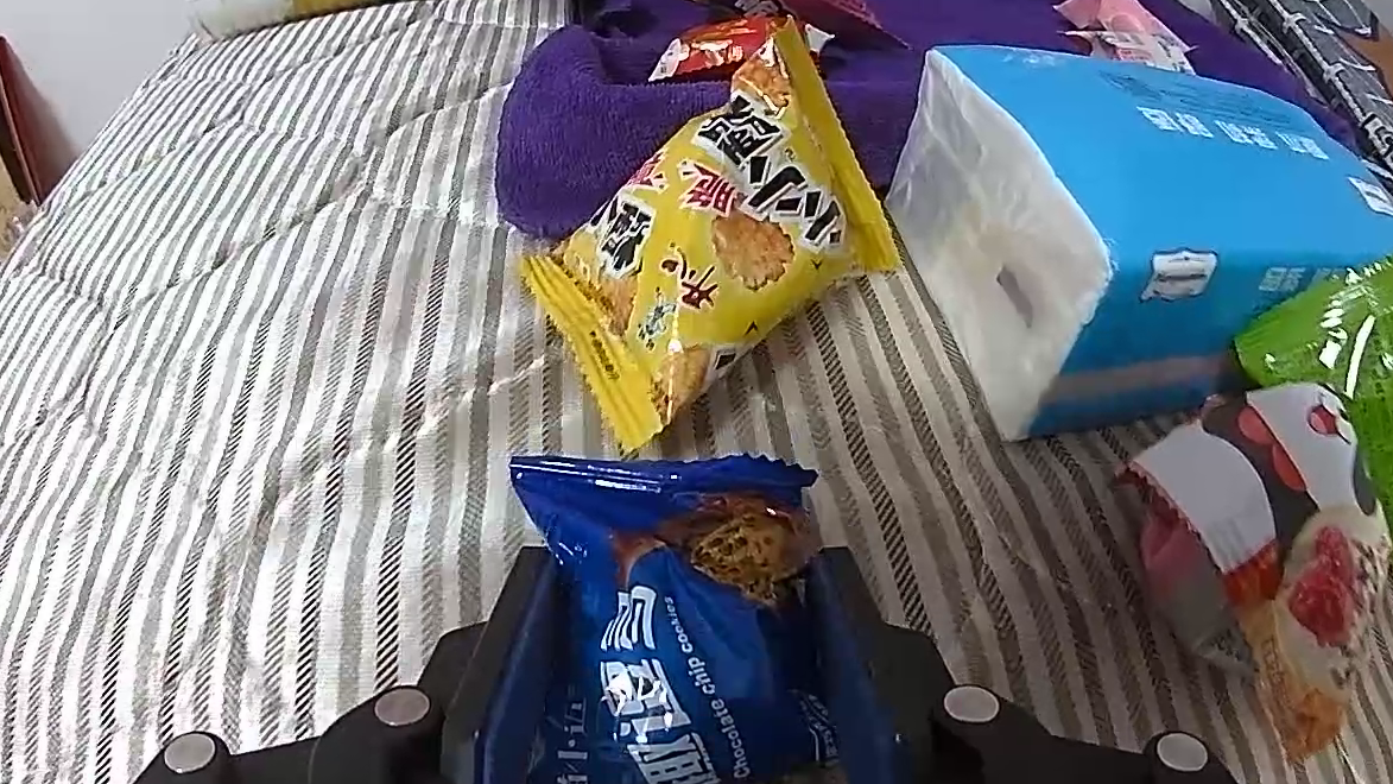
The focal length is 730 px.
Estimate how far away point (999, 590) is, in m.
0.127
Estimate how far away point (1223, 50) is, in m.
0.268
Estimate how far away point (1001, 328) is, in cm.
14.8
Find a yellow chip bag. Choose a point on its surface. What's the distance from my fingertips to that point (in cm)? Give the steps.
Where the fingertips would meet: pixel (681, 573), depth ≈ 13.1 cm
Yellow chip bag: pixel (752, 208), depth ≈ 14.3 cm
Ahead = object depth - fingertip depth = 14.3 - 13.1 = 1.2 cm
Right of the fingertips ≈ 1.4 cm
Down from the fingertips ≈ -7.0 cm
Distance = √(ahead² + right² + down²) = √(1.2² + 1.4² + (-7.0)²) = 7.2 cm
